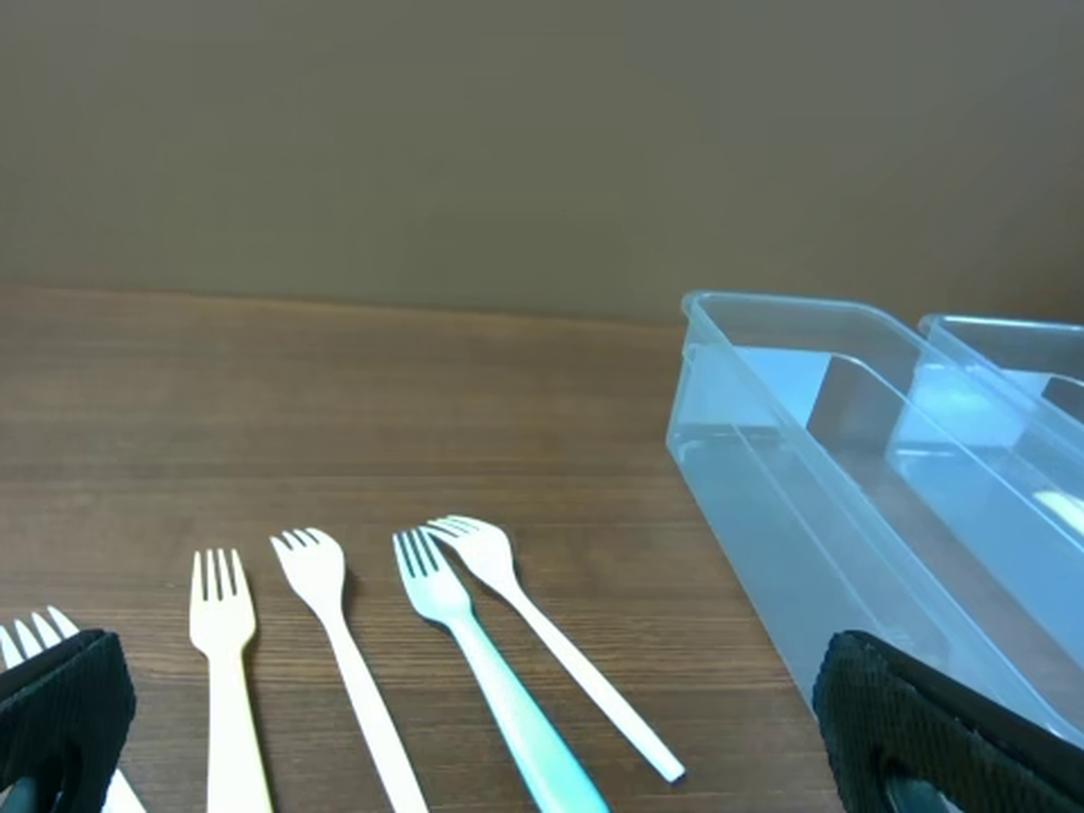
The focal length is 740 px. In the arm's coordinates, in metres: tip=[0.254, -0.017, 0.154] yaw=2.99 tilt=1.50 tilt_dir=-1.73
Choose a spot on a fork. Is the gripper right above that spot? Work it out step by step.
Fork: at (527, 721)
Spot straight below the gripper: below the picture
Gap right in the picture ≈ 0.037 m
Gap up in the picture ≈ 0.117 m
Picture right, in the arm's axes = (cos(yaw), sin(yaw)) = (cos(2.99), sin(2.99)) = (-0.989, 0.151)
Picture up, in the arm's axes = (-sin(yaw), cos(yaw)) = (-0.151, -0.989)
Move = gap right × picture right + gap up × picture up = 0.037 × (-0.989, 0.151) + 0.117 × (-0.151, -0.989) = (-0.054, -0.110) m
Goal = tip + move = (0.254, -0.017) + (-0.054, -0.110) = (0.200, -0.127) m
Length of the move = √((-0.054)² + (-0.110)²) = 0.123 m
Lined up (within 0.02 m)? 0.123 ≥ 0.02, so no
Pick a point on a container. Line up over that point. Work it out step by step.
Container: at (787, 416)
Spot straight below the gripper: below the picture
Gap right in the picture ≈ 0.143 m
Gap up in the picture ≈ 0.212 m
Picture right, in the arm's axes = (cos(yaw), sin(yaw)) = (cos(2.99), sin(2.99)) = (-0.989, 0.151)
Picture up, in the arm's axes = (-sin(yaw), cos(yaw)) = (-0.151, -0.989)
Move = gap right × picture right + gap up × picture up = 0.143 × (-0.989, 0.151) + 0.212 × (-0.151, -0.989) = (-0.173, -0.188) m
Goal = tip + move = (0.254, -0.017) + (-0.173, -0.188) = (0.081, -0.205) m
Length of the move = √((-0.173)² + (-0.188)²) = 0.255 m
Lined up already (within 0.02 m)? 0.255 ≥ 0.02, so no
